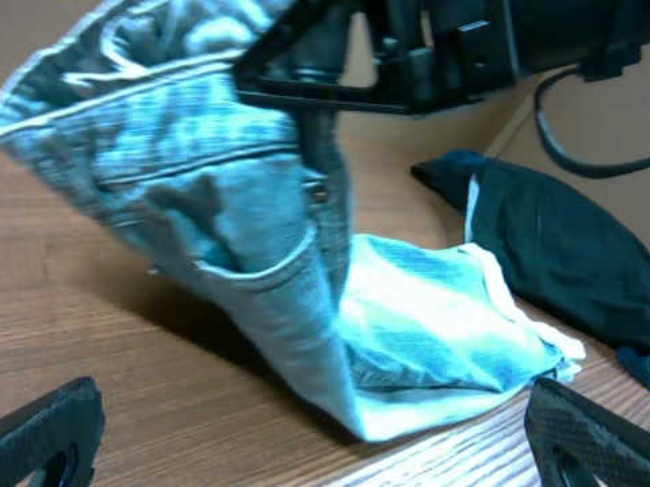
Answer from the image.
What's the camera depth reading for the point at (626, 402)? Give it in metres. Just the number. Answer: 0.471
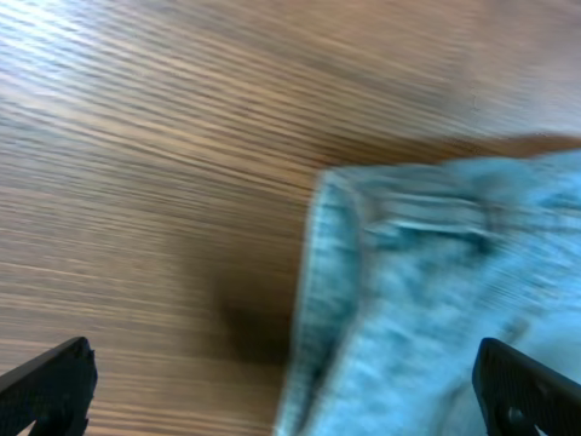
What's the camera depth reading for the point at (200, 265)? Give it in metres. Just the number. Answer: 0.167
